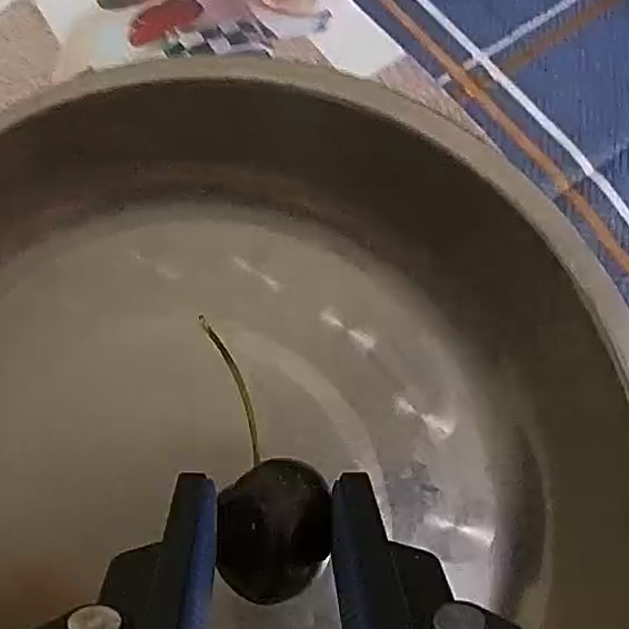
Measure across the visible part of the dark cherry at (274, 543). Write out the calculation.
True size ≈ 2.9 cm
Opposite edges: (273, 605), (276, 458)
Apparent size = sqrt((276 - 273)^2 + (605 - 458)^2) = 147 px
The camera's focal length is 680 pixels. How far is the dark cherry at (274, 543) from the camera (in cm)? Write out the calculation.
Distance from the camera = focal length * true size / apparent size = 680 * 2.9 / 147 = 13.4 cm
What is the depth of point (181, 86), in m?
0.17
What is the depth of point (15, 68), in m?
0.22
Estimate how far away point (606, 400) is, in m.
0.13
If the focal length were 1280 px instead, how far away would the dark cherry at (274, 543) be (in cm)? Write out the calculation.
Distance from the camera = focal length * true size / apparent size = 1280 * 2.9 / 147 = 25.3 cm
